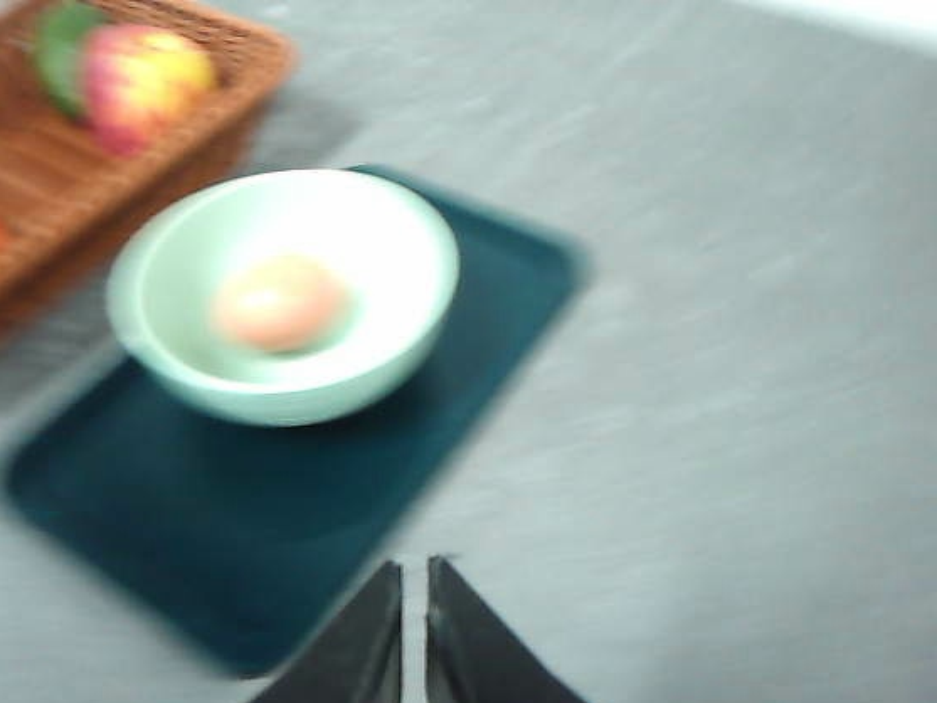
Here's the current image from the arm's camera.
Q1. Judging by the image, how wide do you think the egg is, in millimetres? Roughly is fine.
A1. The estimated width of the egg is 62 mm.

Q2. Work out how far the tray at (232,525) is from the camera's viewpoint. Give it in millimetres. Roughly is fine.
A2. From the lens, the tray at (232,525) is about 310 mm away.

Q3. Range to the bowl, in millimetres? Roughly is fine.
A3. The distance from the camera to the bowl is 359 mm.

